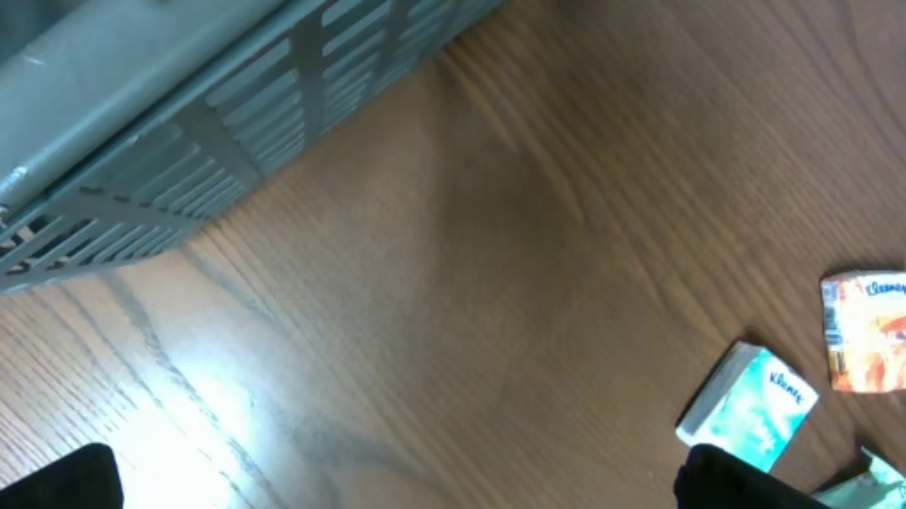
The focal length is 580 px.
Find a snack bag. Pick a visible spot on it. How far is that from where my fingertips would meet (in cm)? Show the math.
Where the fingertips would meet: pixel (388, 480), depth ≈ 9.5 cm
Snack bag: pixel (874, 299), depth ≈ 35.3 cm
Forward = object depth - fingertip depth = 35.3 - 9.5 = 25.8 cm
Right of the fingertips ≈ 29.8 cm
Down from the fingertips ≈ -1.9 cm
Distance = √(forward² + right² + down²) = √(25.8² + 29.8² + (-1.9)²) = 39.5 cm
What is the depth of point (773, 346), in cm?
37.9
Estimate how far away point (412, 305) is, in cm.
36.0
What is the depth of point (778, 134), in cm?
38.2
